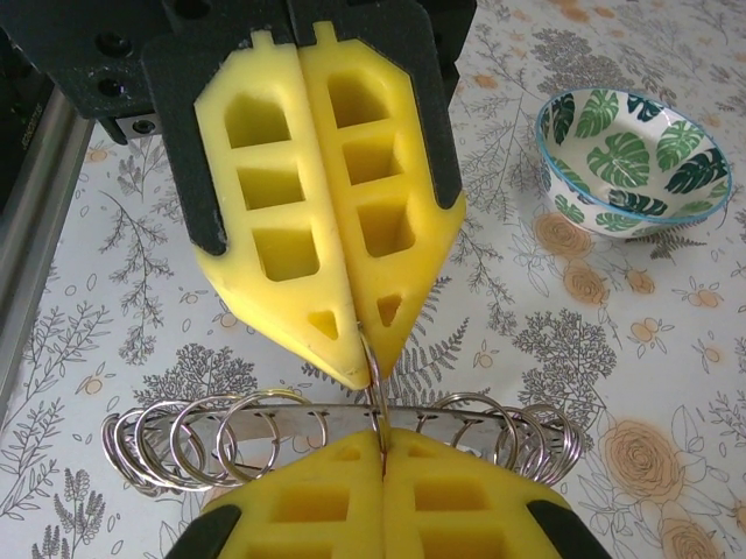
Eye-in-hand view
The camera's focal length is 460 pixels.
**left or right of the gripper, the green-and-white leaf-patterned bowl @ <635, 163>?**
right

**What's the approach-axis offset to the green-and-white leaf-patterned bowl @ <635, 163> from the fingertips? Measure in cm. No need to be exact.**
about 26 cm

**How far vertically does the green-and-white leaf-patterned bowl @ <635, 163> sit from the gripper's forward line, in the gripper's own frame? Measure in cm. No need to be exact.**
1 cm up

